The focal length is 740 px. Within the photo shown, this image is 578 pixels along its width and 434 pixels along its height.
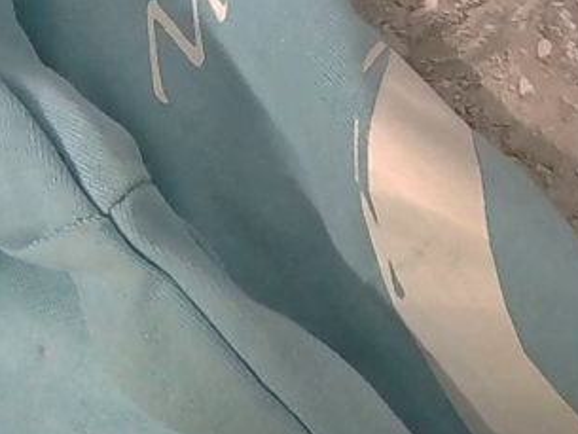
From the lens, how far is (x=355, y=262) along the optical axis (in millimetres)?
114

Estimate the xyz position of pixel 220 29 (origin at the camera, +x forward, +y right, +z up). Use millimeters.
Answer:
(127, -11, 30)

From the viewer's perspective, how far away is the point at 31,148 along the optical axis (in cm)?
10.3

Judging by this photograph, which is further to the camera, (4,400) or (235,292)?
(4,400)

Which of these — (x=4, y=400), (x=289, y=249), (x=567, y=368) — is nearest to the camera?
(x=567, y=368)

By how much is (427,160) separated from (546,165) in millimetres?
26

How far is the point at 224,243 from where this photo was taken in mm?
125

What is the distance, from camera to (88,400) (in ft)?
0.450

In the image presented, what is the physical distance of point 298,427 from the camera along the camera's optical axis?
98 mm

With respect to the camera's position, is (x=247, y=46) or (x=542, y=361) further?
(x=247, y=46)

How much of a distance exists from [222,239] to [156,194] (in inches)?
0.87

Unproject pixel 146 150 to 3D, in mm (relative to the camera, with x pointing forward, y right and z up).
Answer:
(131, -24, 11)

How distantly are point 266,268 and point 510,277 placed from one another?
41 mm

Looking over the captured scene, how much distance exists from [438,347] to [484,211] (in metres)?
0.022

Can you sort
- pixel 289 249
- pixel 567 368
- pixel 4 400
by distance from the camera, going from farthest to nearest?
pixel 4 400 → pixel 289 249 → pixel 567 368

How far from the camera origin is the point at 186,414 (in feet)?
0.334

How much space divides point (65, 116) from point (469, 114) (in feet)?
0.206

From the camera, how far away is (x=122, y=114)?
0.437 feet

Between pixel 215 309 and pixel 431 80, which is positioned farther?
pixel 431 80

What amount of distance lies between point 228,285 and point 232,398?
0.015 m

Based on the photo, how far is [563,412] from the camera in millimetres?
96

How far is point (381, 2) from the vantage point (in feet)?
0.428

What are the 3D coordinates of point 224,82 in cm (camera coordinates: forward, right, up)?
(12.7, -1.0, 2.2)
